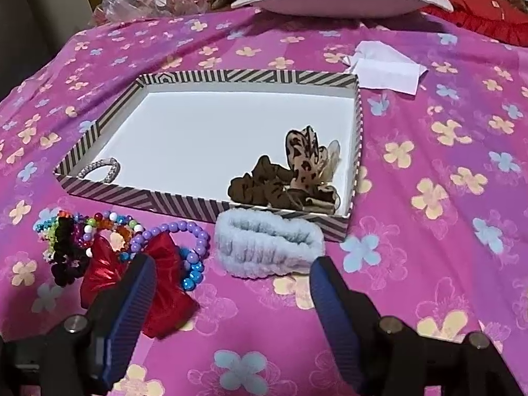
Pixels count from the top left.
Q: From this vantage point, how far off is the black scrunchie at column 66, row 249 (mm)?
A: 288 mm
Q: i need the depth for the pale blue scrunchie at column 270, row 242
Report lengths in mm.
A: 220 mm
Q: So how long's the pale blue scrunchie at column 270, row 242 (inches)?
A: 3.2 in
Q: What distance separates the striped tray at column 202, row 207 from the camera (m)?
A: 0.279 m
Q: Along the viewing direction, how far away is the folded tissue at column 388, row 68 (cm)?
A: 39.7 cm
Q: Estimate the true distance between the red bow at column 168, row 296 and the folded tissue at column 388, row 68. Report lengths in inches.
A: 16.0 in
